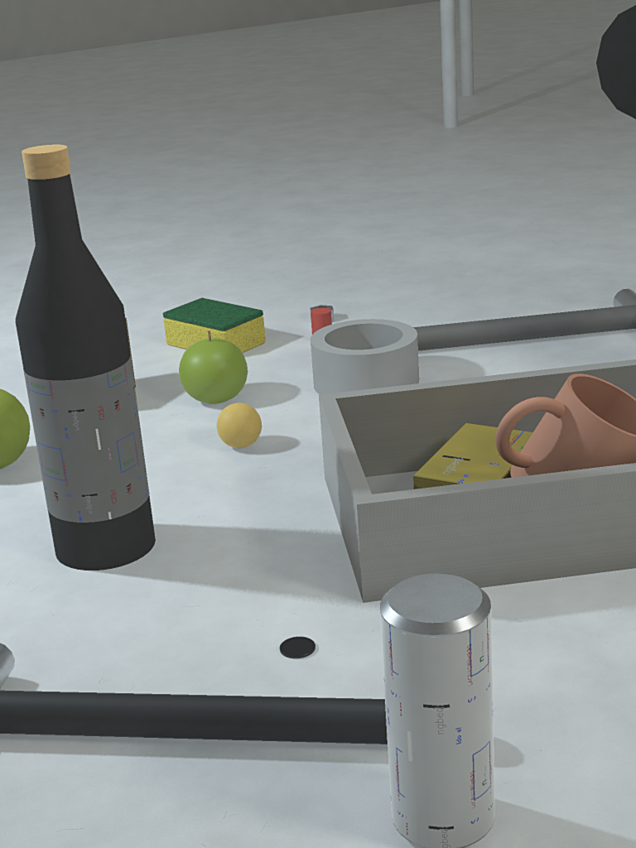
depth from camera for point (195,484)
Give it in cm. Roughly is fine.
Answer:
approximately 104 centimeters
is the sponge near (216,320) behind point (435,617) depth-wise
Write 1 for yes and 0 for no.
Answer:
1
depth from camera for point (394,389)
Give it in cm. Roughly is fine.
Answer:
approximately 101 centimeters
